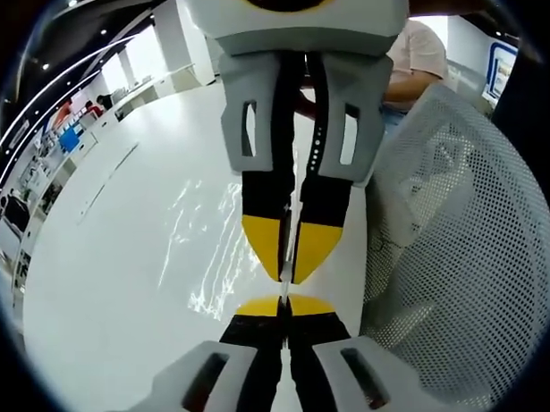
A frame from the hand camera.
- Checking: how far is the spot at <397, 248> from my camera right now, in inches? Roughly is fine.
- 6 inches
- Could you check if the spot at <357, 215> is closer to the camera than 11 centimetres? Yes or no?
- no
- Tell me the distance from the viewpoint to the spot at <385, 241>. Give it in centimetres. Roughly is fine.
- 18 centimetres
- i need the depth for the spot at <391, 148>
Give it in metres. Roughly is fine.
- 0.20 metres
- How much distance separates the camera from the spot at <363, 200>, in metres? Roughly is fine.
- 0.21 metres
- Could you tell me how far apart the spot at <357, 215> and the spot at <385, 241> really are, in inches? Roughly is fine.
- 2 inches
